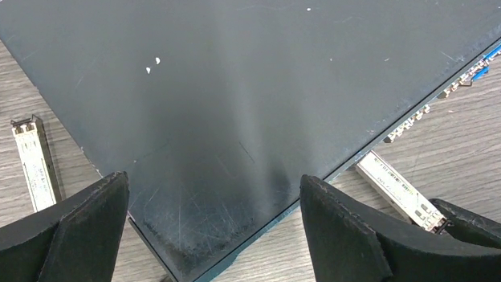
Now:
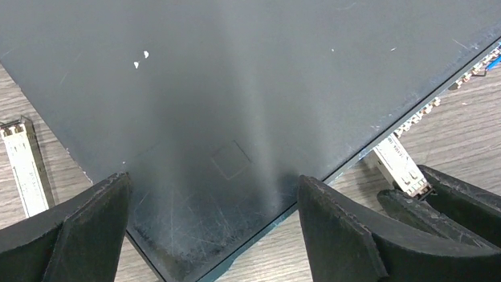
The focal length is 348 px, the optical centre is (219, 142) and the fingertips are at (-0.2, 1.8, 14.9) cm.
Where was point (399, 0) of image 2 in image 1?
[392, 15]
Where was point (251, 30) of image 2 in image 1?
[255, 40]
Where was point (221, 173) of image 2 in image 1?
[227, 172]
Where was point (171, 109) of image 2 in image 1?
[179, 112]
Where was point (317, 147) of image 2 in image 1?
[316, 149]
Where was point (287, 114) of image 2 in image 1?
[287, 118]
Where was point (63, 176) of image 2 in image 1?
[71, 173]
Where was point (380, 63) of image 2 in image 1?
[375, 72]
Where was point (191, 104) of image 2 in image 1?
[198, 108]
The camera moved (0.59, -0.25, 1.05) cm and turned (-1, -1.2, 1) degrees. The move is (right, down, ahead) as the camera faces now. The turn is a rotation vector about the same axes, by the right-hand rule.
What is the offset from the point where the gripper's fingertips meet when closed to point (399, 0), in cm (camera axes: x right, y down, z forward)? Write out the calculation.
Match in image 1: (392, 15)
Lens distortion: small
Corrected for the turn = (392, 15) rotated by (1, 1.2, -1) degrees = (400, 4)
Disparity in y = 4 - 0 = 4 px, too small to triangulate
Depth ≈ 16.1 cm
Right of the camera = (x - centre x) · depth / focal length = (399 - 219) · 16.1 / 348 = 8.3 cm
Down from the camera = (y - centre y) · depth / focal length = (0 - 142) · 16.1 / 348 = -6.6 cm
Offset = (right, down, depth) - fingertips = (8.3, -6.6, 16.1) - (-0.2, 1.8, 14.9) = (8.5, -8.4, 1.2) cm
Would the fingertips close on that exact spot? no
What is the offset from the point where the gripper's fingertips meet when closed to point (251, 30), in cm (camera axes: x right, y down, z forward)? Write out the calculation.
Match in image 1: (255, 40)
Lens distortion: small, but the shift is too small to rely on once the turn is undone
Depth ≈ 15.8 cm
Right of the camera = (x - centre x) · depth / focal length = (251 - 219) · 15.8 / 348 = 1.5 cm
Down from the camera = (y - centre y) · depth / focal length = (30 - 142) · 15.8 / 348 = -5.1 cm
Offset = (right, down, depth) - fingertips = (1.5, -5.1, 15.8) - (-0.2, 1.8, 14.9) = (1.7, -6.9, 0.9) cm
Would the fingertips close on that exact spot? no
